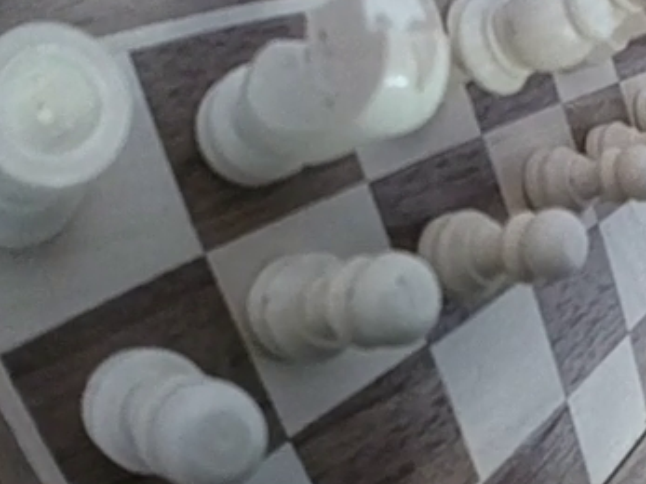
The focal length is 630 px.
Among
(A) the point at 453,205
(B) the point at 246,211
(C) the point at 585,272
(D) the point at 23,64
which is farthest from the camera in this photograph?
(C) the point at 585,272

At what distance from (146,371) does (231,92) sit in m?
0.04

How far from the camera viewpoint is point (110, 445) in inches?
2.67

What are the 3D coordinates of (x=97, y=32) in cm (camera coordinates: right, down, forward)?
(-3.1, -2.8, 7.9)

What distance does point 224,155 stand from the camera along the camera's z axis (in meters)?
0.08

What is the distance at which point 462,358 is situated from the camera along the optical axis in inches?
4.31

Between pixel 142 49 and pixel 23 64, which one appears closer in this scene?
pixel 23 64

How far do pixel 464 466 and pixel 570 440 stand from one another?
3.4 centimetres

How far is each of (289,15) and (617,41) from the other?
7.5 centimetres

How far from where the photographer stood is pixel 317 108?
6.5 cm

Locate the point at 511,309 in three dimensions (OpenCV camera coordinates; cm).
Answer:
(3.7, 1.3, 11.8)

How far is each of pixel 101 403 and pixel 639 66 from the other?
0.531ft

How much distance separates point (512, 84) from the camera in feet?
0.28

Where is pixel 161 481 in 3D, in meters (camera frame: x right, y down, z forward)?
(-0.022, 0.031, 0.078)

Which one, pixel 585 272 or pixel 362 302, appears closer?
pixel 362 302

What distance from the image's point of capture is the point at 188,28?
86 millimetres

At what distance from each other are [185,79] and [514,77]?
0.152ft

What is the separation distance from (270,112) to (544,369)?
0.08m

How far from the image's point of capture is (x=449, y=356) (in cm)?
10.8

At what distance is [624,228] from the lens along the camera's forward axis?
14.4 centimetres

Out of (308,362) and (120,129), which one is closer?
(120,129)

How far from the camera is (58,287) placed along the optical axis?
74 mm

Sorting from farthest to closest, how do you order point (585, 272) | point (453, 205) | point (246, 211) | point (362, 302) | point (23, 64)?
1. point (585, 272)
2. point (453, 205)
3. point (246, 211)
4. point (362, 302)
5. point (23, 64)
